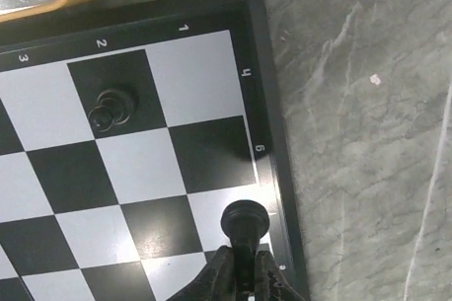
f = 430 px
the board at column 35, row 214 distance along gripper axis (centimeters) = 3.8
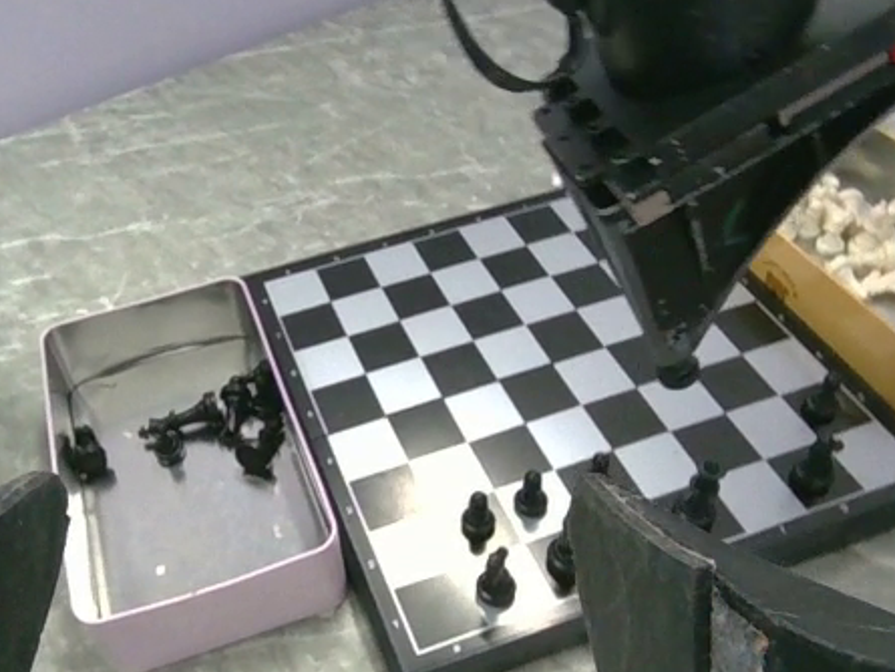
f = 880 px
the board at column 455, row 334 distance along gripper axis (centimeters) = 25.6
